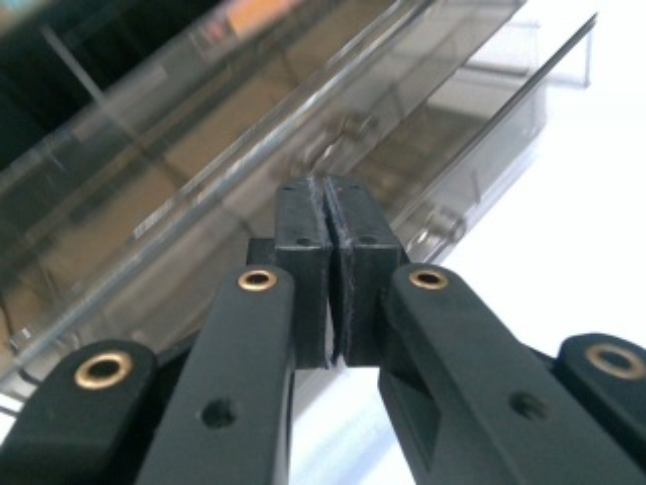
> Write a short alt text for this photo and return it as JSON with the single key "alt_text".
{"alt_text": "Black gripper with closed jaws in front of clear plastic panels beside a bright white surface"}
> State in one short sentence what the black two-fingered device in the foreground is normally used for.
It is used for grasping and holding objects.
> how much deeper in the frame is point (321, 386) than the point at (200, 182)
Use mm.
Around 60 millimeters
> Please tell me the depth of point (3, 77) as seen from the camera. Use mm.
Around 1175 millimeters
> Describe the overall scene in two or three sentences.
A black two-fingered gripper reaches in from the bottom of the view with its jaws together. Beyond it, a transparent structure with clear panels and handle-like fittings runs diagonally across the photo. A bright white surface lies to the right, while the upper left is dark and blurry.
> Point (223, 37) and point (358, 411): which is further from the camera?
Point (223, 37)
